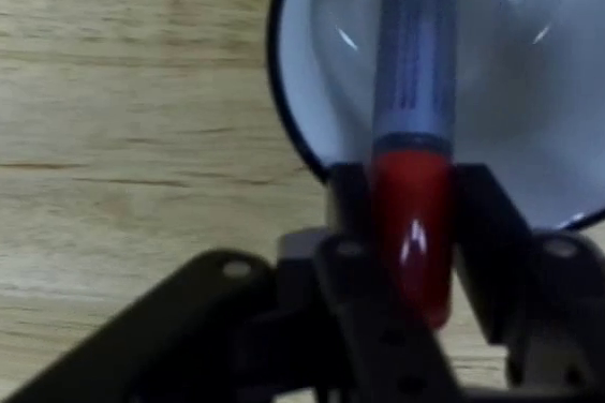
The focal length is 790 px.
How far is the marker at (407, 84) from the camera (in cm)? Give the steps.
Physical size: about 1.7 cm
Edge pixels: (374, 84), (454, 86)
Size in pixels = sqrt((454 - 374)^2 + (86 - 84)^2) = 80 px
Distance = focal length * physical size / size in pixels = 790 * 1.7 / 80 = 16.8 cm
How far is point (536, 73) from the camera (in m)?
0.206
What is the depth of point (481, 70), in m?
0.218
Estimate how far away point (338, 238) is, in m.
0.130
